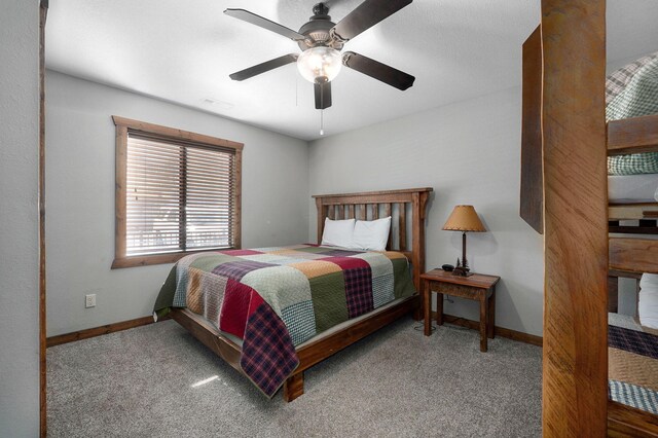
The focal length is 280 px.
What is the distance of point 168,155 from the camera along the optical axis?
3119mm

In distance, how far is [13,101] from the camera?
2.88ft

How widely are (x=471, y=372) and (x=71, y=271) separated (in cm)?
345

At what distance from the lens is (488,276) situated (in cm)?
276

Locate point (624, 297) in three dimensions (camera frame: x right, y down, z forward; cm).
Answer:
(217, 58, 206)

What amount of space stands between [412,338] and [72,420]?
2435 mm

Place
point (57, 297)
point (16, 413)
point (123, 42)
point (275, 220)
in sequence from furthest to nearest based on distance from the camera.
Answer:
1. point (275, 220)
2. point (57, 297)
3. point (123, 42)
4. point (16, 413)

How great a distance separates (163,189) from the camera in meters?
3.09

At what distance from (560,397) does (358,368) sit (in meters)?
1.80

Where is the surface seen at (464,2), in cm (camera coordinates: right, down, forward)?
(78, -125, 161)

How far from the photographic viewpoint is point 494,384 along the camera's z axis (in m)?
1.90

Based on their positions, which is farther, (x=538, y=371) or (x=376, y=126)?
(x=376, y=126)

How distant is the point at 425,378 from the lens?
196 cm

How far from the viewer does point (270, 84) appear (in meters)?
2.63

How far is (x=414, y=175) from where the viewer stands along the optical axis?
11.0 feet

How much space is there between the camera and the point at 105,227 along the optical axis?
2707 millimetres

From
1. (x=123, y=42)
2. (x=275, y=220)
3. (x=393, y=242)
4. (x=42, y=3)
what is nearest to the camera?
(x=42, y=3)

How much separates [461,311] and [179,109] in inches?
150

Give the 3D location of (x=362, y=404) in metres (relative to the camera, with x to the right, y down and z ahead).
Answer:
(0.20, 1.12, 1.69)

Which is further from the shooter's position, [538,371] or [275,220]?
[275,220]

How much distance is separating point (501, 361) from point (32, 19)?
3.20 m

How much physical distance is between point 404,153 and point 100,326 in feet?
12.0
